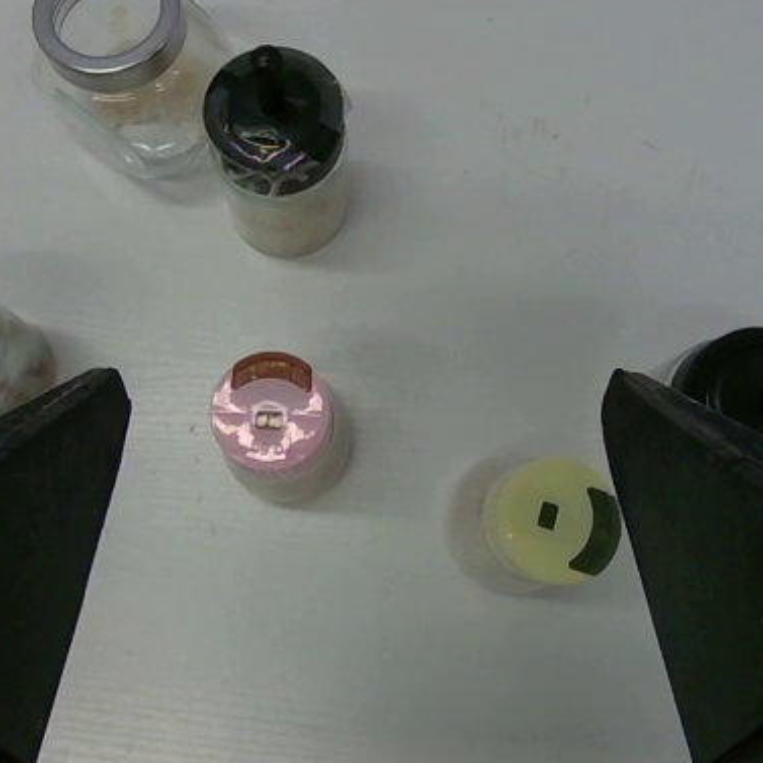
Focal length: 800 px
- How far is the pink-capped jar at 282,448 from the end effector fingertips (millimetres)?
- around 161mm
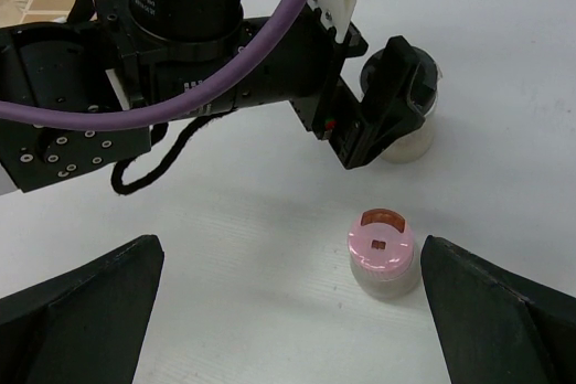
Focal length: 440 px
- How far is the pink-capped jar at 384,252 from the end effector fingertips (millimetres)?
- around 170mm
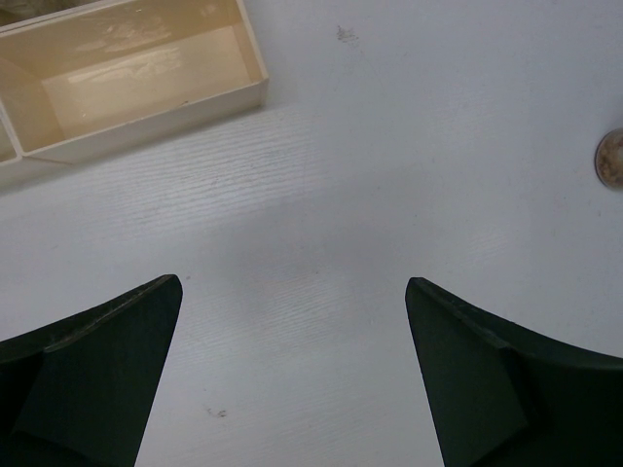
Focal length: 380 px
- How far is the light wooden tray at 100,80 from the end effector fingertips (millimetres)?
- around 264mm
